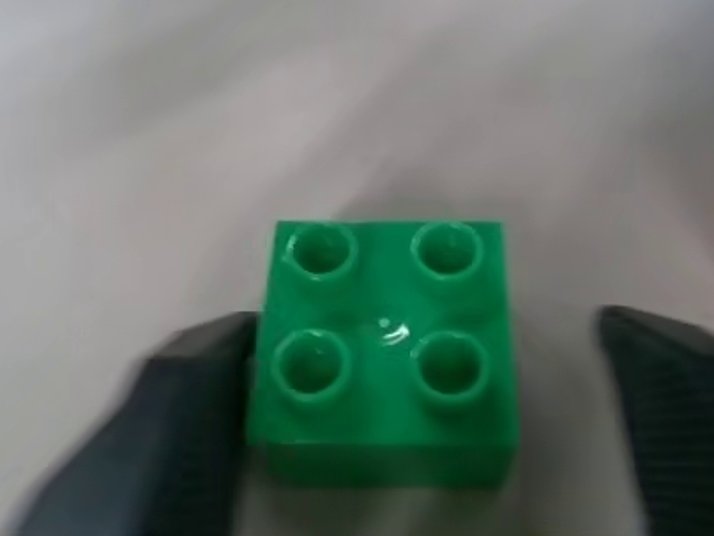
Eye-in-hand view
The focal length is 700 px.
which one closer to camera, pixel (603, 158) or pixel (412, 444)? Answer in a sentence. Answer: It looks like pixel (412, 444) is nearer.
From where this photo was taken, how far away is pixel (707, 367)? A rough figure will do. Answer in a sentence. Answer: The camera is 74 mm from pixel (707, 367).
Can you tell how far pixel (68, 473) is from the camera? A rough figure will do. Tell me briefly. Answer: Roughly 69 mm.
Which is the more distant of pixel (338, 361) and pixel (592, 140)? Answer in a sentence. Answer: Pixel (592, 140) lies farther out.
Can you tell how far pixel (299, 451) is from the camera? A rough figure will do. Tell me briefly. Answer: 83 mm or so.
